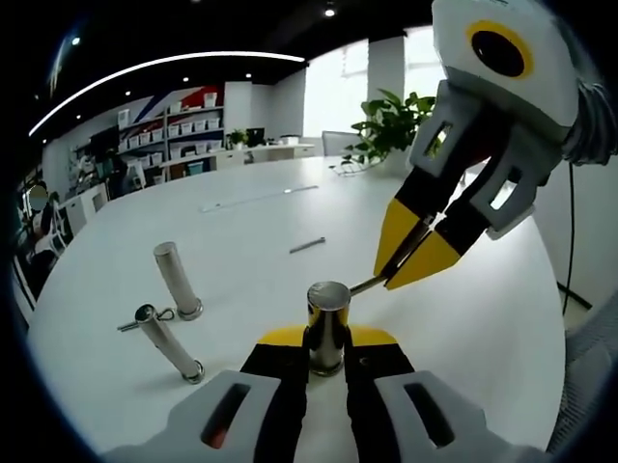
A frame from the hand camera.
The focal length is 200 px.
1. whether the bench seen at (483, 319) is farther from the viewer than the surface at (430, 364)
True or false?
true
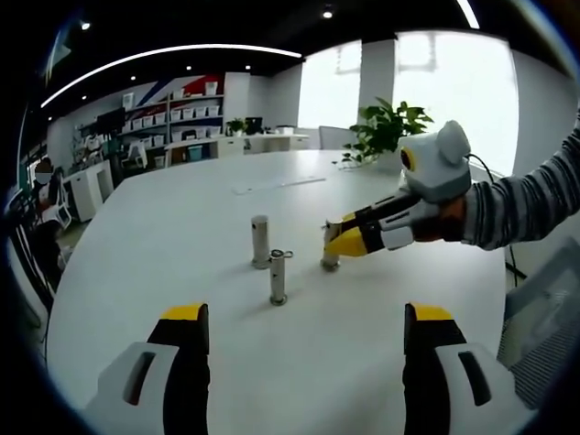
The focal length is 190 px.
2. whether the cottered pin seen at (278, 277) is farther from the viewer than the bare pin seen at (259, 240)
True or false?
false
